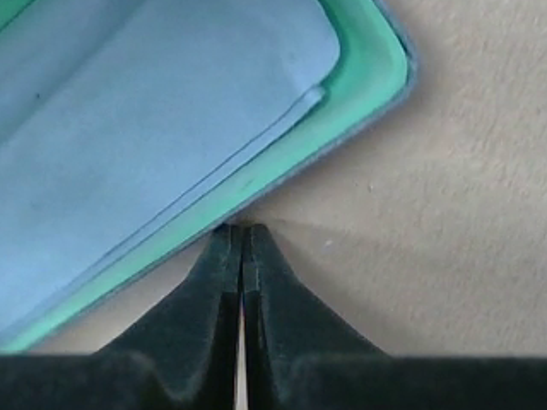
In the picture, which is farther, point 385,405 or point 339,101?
point 339,101

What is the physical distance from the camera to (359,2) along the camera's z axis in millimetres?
130

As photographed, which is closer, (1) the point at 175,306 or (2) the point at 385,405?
(2) the point at 385,405

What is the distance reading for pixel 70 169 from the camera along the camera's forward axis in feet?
0.48

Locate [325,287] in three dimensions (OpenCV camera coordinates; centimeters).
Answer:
(1.2, 1.9, 15.4)

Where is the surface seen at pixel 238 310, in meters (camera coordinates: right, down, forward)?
(-0.005, 0.016, 0.102)

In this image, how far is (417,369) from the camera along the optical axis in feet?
0.12

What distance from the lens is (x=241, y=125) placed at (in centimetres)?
13.9

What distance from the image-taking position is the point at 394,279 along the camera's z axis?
0.496ft

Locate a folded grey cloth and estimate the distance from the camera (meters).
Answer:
(64, 159), 0.145 meters

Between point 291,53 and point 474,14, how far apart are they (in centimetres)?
3.8

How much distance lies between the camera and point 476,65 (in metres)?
0.14

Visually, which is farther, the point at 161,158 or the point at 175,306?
the point at 161,158

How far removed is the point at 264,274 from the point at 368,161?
0.149 feet

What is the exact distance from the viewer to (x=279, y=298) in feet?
0.33

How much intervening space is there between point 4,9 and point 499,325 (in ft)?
0.41

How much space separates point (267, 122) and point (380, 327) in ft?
0.18

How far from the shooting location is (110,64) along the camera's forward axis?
13.9cm
